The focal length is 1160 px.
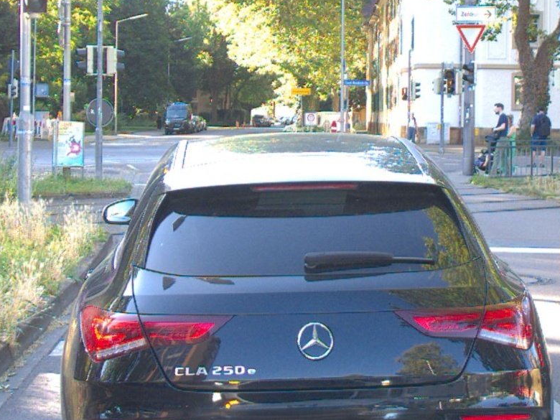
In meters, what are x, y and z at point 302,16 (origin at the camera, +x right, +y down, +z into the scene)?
(1.26, -10.13, 63.00)

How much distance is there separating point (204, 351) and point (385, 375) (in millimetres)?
571

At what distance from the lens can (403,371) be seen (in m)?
3.56

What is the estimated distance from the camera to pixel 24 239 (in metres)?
12.9

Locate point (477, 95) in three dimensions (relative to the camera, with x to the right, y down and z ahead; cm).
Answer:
(1003, -552, 5835)

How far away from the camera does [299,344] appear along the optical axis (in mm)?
3607

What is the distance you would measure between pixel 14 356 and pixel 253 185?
12.6 feet

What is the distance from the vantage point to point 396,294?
369 centimetres

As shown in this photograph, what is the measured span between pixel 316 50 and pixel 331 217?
207ft

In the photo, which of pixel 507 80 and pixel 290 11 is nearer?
pixel 507 80

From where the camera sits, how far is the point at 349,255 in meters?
3.72

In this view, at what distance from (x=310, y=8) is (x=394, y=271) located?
58.9 m

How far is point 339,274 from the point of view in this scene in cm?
374

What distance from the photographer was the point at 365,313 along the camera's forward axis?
3587 mm

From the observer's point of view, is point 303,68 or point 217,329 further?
point 303,68

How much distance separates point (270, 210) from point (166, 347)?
0.73 metres

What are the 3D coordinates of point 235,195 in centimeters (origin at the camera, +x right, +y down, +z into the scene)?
(-16, -5, 412)

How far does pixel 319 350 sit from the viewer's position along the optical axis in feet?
11.7

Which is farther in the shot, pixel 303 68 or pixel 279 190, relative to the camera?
pixel 303 68

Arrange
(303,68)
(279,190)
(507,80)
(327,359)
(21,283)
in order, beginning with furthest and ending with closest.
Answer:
(303,68), (507,80), (21,283), (279,190), (327,359)

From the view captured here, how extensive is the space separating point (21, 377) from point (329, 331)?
12.7 ft

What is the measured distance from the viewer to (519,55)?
153ft

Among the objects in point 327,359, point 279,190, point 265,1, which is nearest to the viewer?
point 327,359
